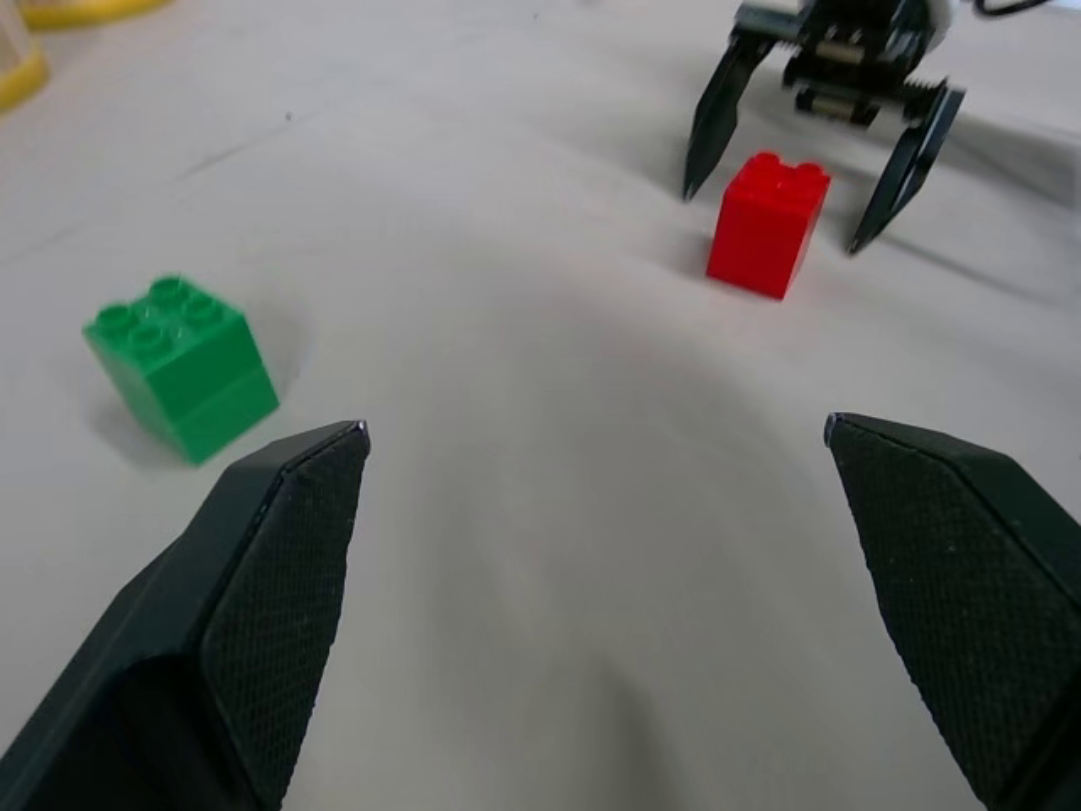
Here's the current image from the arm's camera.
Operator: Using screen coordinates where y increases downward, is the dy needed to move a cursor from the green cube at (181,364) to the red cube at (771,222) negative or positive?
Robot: negative
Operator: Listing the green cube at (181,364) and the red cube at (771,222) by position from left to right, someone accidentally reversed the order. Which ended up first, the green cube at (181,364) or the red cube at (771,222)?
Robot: the red cube
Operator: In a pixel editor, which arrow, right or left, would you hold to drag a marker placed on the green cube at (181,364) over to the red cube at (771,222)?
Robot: right
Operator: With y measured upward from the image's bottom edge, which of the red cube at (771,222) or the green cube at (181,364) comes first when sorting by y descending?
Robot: the red cube
